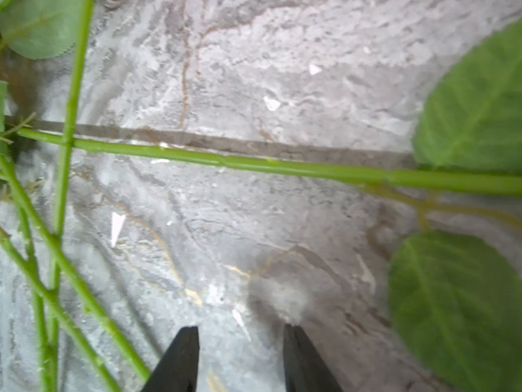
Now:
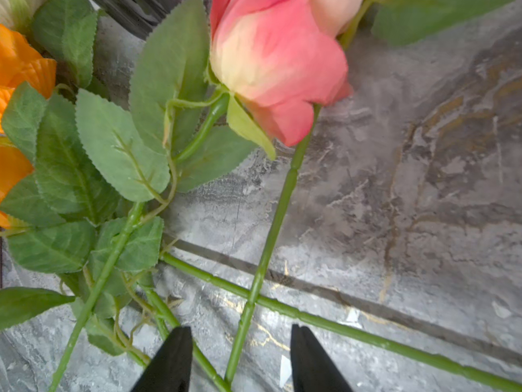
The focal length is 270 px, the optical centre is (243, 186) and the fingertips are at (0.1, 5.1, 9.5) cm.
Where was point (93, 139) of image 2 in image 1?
out of view
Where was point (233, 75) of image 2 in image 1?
out of view
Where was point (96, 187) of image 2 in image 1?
out of view
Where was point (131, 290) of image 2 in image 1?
out of view
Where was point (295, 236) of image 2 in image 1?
[119, 85]
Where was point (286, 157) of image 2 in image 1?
[112, 12]
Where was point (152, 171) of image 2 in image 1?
out of view
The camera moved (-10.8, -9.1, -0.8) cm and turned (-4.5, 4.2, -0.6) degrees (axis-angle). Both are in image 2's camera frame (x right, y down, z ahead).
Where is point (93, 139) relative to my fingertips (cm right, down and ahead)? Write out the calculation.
Same point in image 1: out of view, so can't triangulate
Estimated depth ≈ 12.5 cm
Right of the camera ≈ -6.9 cm
Down from the camera ≈ -2.0 cm
Offset = (right, down, depth) − fingertips = (-6.9, -2.0, 12.5) − (0.1, 5.1, 9.5) = (-7.0, -7.1, 3.0) cm
Would closing now pinch that exact spot? no
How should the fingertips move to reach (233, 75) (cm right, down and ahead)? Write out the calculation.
Same point in image 1: out of view, so can't triangulate
Estimated depth ≈ 10.4 cm
Right of the camera ≈ -0.4 cm
Down from the camera ≈ -4.0 cm
Offset = (right, down, depth) − fingertips = (-0.4, -4.0, 10.4) − (0.1, 5.1, 9.5) = (-0.5, -9.1, 0.9) cm
Would closing now pinch that exact spot? no
